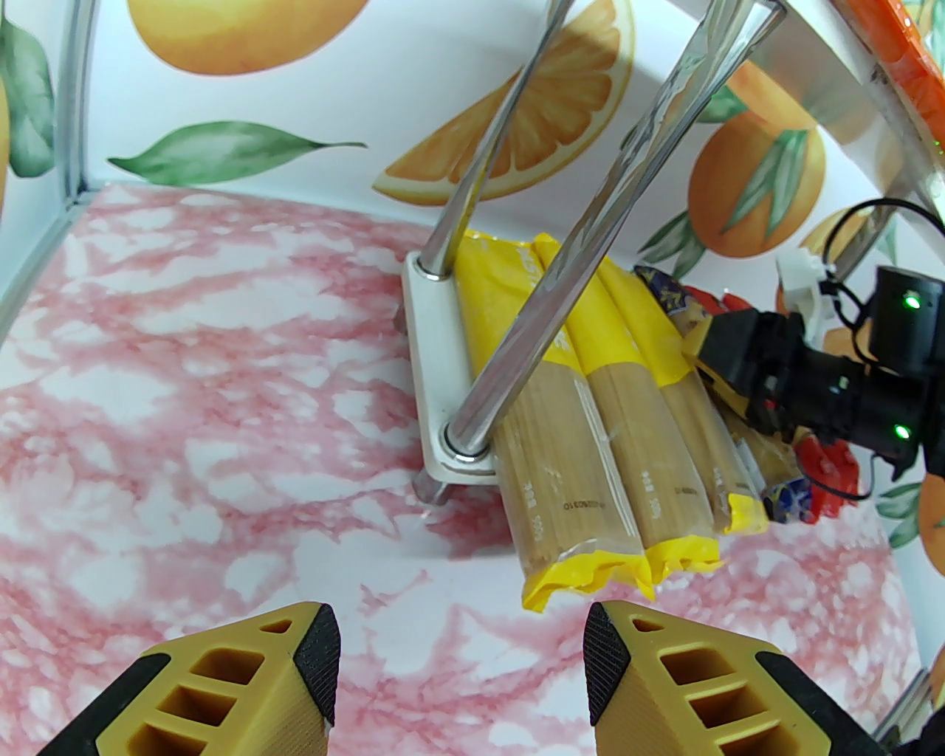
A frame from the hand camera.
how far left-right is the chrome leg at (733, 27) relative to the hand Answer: right by 9.1 centimeters
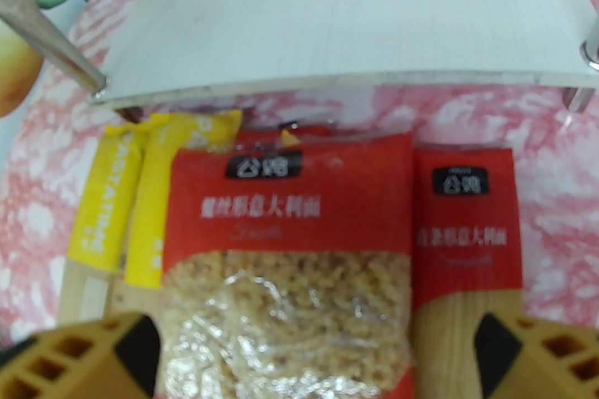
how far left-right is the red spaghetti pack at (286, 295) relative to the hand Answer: left by 1.9 centimeters
